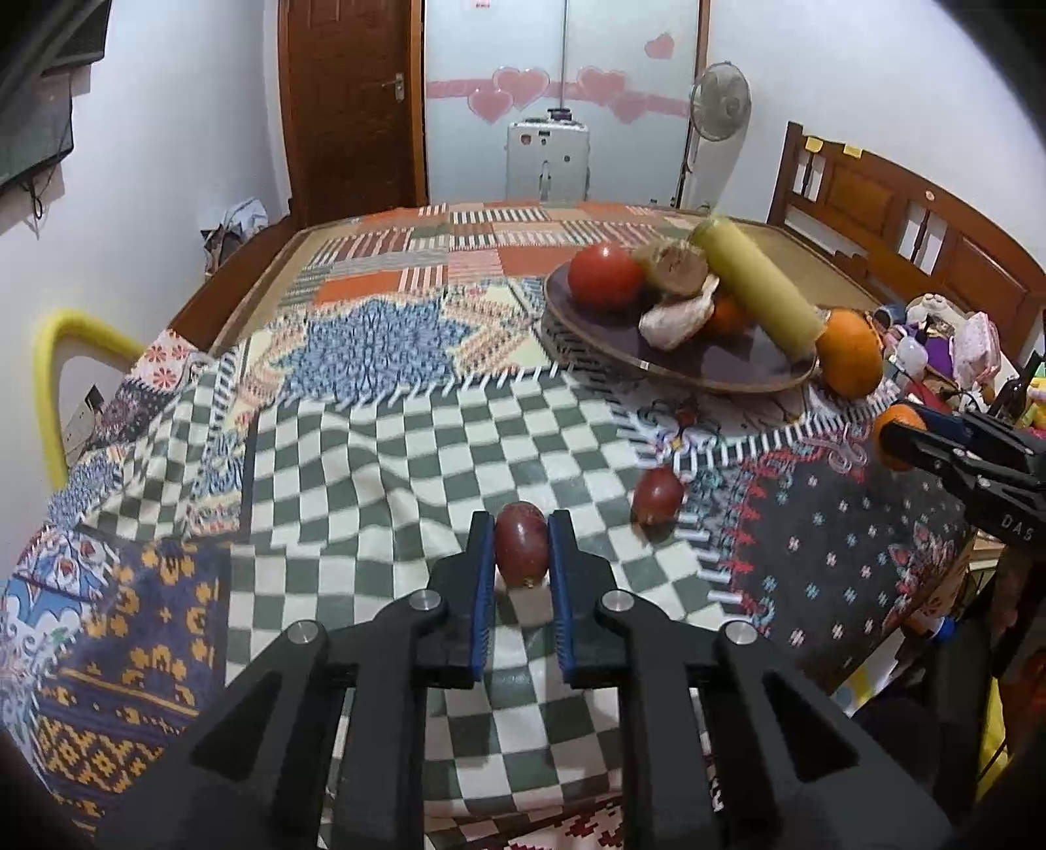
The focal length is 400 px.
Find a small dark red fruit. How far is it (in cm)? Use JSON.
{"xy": [521, 543], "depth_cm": 11.9}
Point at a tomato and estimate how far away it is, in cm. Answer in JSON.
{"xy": [604, 276], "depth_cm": 23.6}
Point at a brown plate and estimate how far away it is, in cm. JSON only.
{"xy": [712, 365], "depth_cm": 22.1}
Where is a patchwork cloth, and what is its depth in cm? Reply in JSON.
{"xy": [391, 326], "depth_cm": 27.1}
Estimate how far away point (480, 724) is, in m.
0.098
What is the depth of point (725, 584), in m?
0.132
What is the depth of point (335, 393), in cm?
21.5
